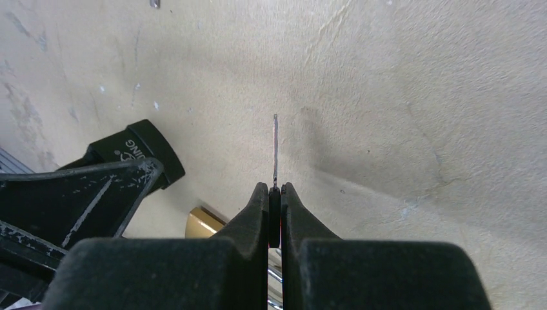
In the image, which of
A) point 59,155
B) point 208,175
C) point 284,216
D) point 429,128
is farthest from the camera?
point 59,155

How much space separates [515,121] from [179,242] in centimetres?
12.5

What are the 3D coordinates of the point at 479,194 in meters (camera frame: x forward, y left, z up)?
(0.121, -0.088, -0.015)

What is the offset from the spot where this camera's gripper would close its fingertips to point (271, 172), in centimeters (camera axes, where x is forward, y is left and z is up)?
(3.2, 0.3, 0.7)

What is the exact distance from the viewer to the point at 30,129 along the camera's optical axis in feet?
1.28

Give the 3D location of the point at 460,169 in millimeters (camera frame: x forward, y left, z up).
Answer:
(121, -79, -4)

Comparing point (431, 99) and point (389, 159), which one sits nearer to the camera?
point (431, 99)

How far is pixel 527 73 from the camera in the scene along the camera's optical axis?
96 millimetres

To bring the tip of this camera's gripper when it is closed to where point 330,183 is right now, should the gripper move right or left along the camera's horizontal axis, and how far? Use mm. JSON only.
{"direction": "right", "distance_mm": 31}

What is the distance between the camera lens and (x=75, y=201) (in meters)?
0.17

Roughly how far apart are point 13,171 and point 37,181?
1.779ft

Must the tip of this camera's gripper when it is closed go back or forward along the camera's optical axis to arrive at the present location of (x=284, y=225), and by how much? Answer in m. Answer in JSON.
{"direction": "back", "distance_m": 0.058}

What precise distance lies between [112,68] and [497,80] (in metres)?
0.25

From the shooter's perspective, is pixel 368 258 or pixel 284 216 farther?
pixel 284 216

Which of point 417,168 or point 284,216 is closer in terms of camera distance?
point 284,216

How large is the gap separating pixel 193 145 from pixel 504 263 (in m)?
0.20

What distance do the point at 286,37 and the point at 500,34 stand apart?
8.5cm

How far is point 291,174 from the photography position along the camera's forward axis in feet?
0.57

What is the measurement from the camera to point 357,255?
0.03m

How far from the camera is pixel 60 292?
0.03 meters

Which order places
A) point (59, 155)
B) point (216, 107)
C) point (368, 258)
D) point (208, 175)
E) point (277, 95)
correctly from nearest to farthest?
point (368, 258) < point (277, 95) < point (216, 107) < point (208, 175) < point (59, 155)

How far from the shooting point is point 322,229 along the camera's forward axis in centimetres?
8.6

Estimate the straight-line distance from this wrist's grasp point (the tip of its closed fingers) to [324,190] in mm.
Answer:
33

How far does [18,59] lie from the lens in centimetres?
30.8

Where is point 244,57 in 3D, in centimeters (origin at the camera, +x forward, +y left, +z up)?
(15.3, 1.9, 5.6)

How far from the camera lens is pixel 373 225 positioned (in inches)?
6.22

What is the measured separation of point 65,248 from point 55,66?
20.7 cm
